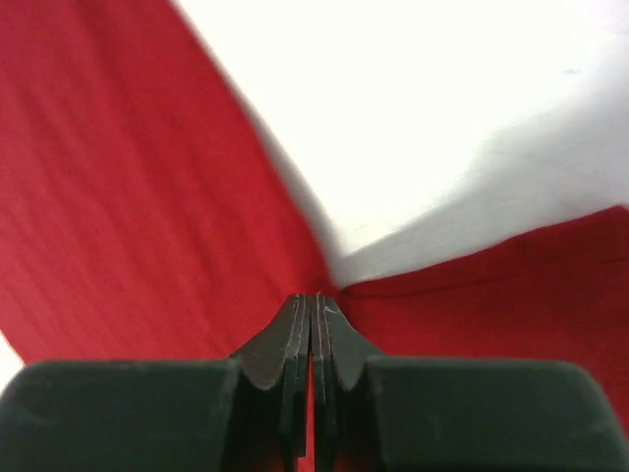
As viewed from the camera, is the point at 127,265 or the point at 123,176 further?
the point at 127,265

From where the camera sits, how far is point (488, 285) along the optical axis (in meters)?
0.132

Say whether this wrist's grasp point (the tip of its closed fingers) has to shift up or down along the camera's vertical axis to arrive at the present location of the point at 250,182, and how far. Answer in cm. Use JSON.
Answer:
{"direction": "up", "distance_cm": 4.1}

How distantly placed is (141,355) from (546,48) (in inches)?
11.80

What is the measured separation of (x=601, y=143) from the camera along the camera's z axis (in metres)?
0.100

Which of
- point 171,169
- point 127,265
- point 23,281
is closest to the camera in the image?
point 171,169

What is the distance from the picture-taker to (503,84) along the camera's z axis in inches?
4.18

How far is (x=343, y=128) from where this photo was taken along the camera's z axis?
13.6cm

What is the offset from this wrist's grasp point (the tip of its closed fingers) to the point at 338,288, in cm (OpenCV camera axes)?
(1.4, 0.4, 1.6)

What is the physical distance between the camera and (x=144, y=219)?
0.700 feet

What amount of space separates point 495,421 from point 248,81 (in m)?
0.145

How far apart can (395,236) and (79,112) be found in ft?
0.598

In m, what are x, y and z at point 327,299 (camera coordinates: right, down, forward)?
(0.005, 0.021, 0.128)

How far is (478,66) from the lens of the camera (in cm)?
10.8

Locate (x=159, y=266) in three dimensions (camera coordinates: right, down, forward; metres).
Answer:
(-0.089, 0.019, 0.225)

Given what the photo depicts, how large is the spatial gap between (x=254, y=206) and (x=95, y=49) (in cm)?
10.8

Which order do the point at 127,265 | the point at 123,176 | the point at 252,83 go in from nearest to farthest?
1. the point at 252,83
2. the point at 123,176
3. the point at 127,265

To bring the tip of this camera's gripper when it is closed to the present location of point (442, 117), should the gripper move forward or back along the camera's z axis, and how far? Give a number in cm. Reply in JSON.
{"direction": "back", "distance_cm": 3.2}

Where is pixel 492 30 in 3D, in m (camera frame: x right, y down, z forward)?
(0.048, -0.055, 0.103)

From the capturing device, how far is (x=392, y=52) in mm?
118

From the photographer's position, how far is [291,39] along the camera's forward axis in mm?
132

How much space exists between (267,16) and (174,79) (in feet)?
0.176

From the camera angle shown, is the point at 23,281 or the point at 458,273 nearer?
the point at 458,273

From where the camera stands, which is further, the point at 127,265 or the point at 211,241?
the point at 127,265

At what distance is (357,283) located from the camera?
0.523ft

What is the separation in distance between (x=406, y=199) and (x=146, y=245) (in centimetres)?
15.7

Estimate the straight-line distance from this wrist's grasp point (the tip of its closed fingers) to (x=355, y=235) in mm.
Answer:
27
